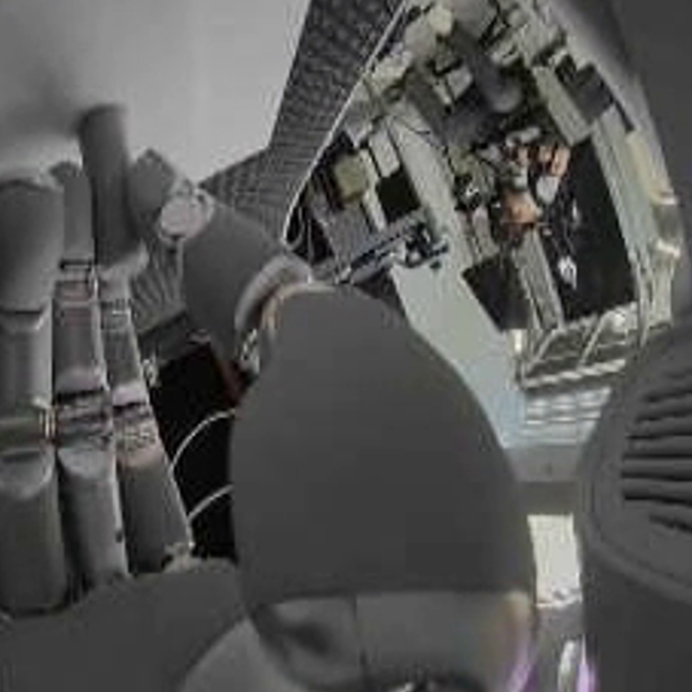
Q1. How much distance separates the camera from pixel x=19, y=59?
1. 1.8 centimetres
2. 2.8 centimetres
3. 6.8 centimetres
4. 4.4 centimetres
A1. 3. 6.8 centimetres

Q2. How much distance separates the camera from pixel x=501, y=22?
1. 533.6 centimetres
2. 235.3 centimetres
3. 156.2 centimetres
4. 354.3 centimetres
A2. 2. 235.3 centimetres

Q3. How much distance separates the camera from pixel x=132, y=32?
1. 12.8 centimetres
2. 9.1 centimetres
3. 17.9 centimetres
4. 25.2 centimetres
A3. 2. 9.1 centimetres

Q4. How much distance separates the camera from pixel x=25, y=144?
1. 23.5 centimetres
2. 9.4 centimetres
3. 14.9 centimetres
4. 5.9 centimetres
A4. 2. 9.4 centimetres

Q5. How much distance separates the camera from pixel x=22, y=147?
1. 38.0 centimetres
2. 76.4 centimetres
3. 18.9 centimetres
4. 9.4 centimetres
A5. 4. 9.4 centimetres

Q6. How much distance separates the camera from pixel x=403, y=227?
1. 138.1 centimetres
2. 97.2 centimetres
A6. 1. 138.1 centimetres

